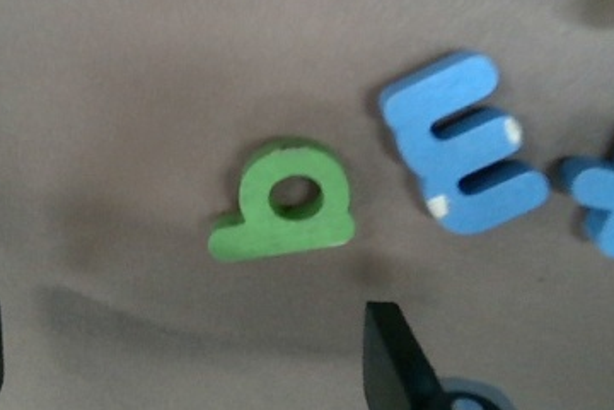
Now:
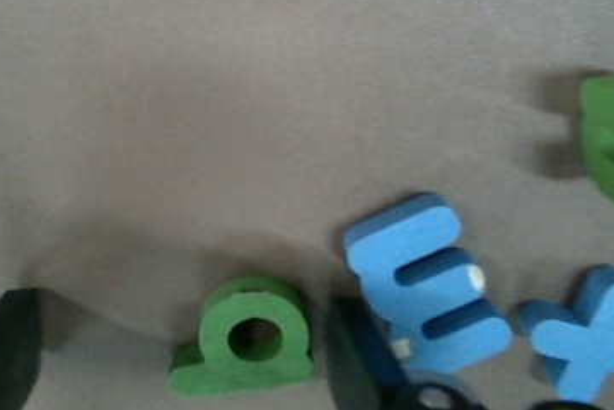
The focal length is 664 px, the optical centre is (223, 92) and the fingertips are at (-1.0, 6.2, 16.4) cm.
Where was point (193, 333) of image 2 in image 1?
[233, 197]
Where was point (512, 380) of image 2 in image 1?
[550, 239]
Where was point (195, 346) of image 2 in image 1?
[236, 209]
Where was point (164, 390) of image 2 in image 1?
[203, 260]
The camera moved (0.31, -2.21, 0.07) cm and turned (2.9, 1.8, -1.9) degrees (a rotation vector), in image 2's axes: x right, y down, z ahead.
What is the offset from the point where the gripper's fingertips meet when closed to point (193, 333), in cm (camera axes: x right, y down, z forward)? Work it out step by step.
In image 1: (233, 197)
Lens distortion: small
Without the rotation = (233, 197) rotated by (-2.9, -1.8, 1.9) degrees = (208, 232)
Disparity in y = 232 - 333 = -101 px
Pixels from centre = 232 - 92 = 140 px
Depth = (focal length * move down - pixels from centre * move ahead) / disparity = (664 * (-2.21) - 140 * 0.07) / (-101) = (-1467.44 - 9.8) / (-101) = -1477.24 / (-101) = 14.6 cm
Right of the camera = (x - centre x) * depth / focal length = (193 - 223) * 14.6 / 664 = -0.7 cm
Down from the camera = (y - centre y) * depth / focal length = (333 - 92) * 14.6 / 664 = 5.3 cm
Offset = (right, down, depth) - fingertips = (-0.7, 5.3, 14.6) - (-1.0, 6.2, 16.4) = (0.3, -0.9, -1.8) cm
Between the fingers? maybe
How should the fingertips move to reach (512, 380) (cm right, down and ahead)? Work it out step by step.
In image 1: (550, 239)
Lens distortion: small
Without the rotation = (550, 239) rotated by (-2.9, -1.8, 1.9) degrees = (523, 283)
Disparity in y = 283 - 380 = -97 px
Pixels from centre = 283 - 92 = 191 px
Depth = (focal length * move down - pixels from centre * move ahead) / disparity = (664 * (-2.21) - 191 * 0.07) / (-97) = (-1467.44 - 13.37) / (-97) = -1480.81 / (-97) = 15.3 cm
Right of the camera = (x - centre x) * depth / focal length = (512 - 223) * 15.3 / 664 = 6.7 cm
Down from the camera = (y - centre y) * depth / focal length = (380 - 92) * 15.3 / 664 = 6.6 cm
Offset = (right, down, depth) - fingertips = (6.7, 6.6, 15.3) - (-1.0, 6.2, 16.4) = (7.7, 0.4, -1.1) cm
Between the fingers? no
